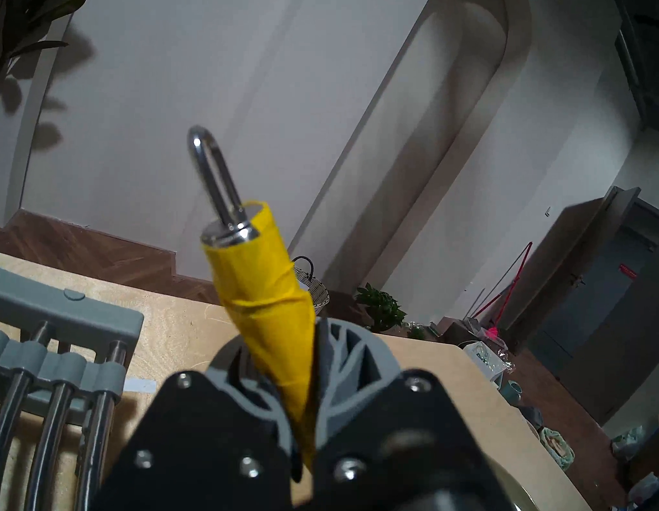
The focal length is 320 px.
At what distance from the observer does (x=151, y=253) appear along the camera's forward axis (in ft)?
4.953

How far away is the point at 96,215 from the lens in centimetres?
136.3

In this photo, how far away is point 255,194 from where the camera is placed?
4.771ft

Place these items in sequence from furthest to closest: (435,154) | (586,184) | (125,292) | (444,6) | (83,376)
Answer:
(586,184)
(435,154)
(444,6)
(125,292)
(83,376)

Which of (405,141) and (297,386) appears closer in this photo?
(297,386)

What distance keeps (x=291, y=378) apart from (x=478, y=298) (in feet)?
11.373

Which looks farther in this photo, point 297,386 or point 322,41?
point 322,41

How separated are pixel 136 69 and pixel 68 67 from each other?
0.935ft

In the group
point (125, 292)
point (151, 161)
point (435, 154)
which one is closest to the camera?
point (125, 292)

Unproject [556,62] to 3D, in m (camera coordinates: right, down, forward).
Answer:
(1.483, -1.210, 1.723)

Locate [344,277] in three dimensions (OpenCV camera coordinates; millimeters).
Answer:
(109, 158, 2258)

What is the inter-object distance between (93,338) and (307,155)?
1.407 meters

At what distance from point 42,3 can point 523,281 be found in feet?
14.133

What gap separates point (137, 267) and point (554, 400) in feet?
11.894

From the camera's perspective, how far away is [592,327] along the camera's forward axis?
174.59 inches

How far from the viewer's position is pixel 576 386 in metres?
3.186

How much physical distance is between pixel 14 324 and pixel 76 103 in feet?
4.886

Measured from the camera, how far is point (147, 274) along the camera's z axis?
1.380m

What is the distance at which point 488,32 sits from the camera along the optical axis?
163.5 cm

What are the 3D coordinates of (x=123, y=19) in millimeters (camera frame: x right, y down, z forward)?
(-813, -929, 988)

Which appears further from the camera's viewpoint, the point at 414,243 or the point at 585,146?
the point at 585,146

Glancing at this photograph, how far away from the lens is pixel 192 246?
149.5cm

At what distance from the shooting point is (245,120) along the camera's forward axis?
1246 mm
